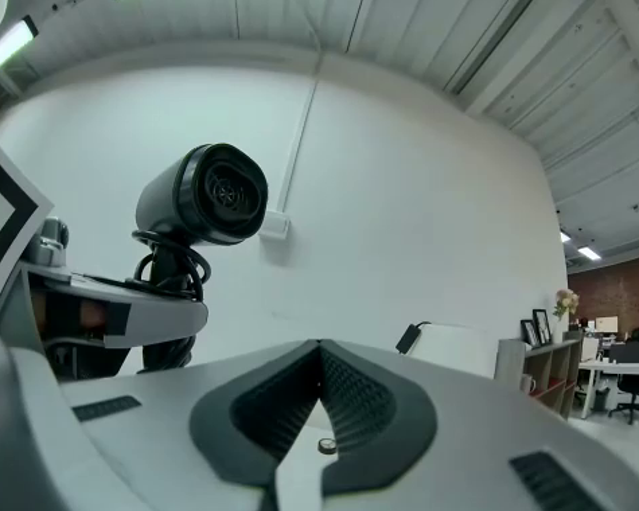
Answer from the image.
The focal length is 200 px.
depth reading for the point at (x=154, y=172) (cm): 60.1
the hair dryer @ (x=205, y=195) camera depth (cm): 10.5
Distance (the hair dryer @ (x=205, y=195), the point at (x=428, y=261)) (cm): 77.6
d(the point at (x=168, y=114), the point at (x=312, y=240)) (cm): 85.5
the point at (x=332, y=383) depth (cm): 9.5
depth reading for the point at (x=168, y=114) (cm): 64.8
